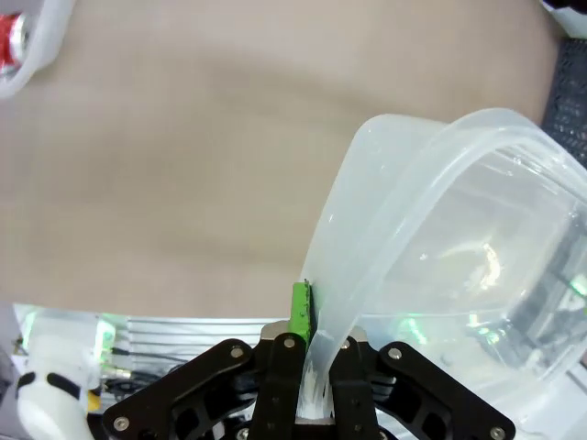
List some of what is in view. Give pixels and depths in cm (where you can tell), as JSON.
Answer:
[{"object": "basket", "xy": [570, 102]}, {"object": "small tub", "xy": [41, 47], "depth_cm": 22.1}]

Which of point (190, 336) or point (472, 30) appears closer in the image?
point (472, 30)

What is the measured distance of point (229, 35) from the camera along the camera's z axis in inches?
11.64

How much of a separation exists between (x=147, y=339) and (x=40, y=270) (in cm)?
30.6

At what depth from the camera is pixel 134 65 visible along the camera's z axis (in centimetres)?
27.2

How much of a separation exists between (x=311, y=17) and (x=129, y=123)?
22.5 centimetres

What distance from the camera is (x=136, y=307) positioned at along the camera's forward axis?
391mm

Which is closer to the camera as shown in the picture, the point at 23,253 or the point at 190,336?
the point at 23,253

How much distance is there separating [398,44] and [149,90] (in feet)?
1.022

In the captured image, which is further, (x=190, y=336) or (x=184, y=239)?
(x=190, y=336)

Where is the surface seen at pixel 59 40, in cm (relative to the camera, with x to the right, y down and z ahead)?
(-21.6, -17.7, 22.7)

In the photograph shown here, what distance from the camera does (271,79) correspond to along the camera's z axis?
33.6 centimetres

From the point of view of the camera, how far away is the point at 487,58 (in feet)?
1.289

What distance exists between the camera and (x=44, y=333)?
1.423ft

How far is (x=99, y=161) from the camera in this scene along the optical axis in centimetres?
29.9

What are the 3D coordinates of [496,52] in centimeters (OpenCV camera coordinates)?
(31.9, -26.4, 38.3)

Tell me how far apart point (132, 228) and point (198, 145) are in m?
0.119

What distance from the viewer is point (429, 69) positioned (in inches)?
15.81
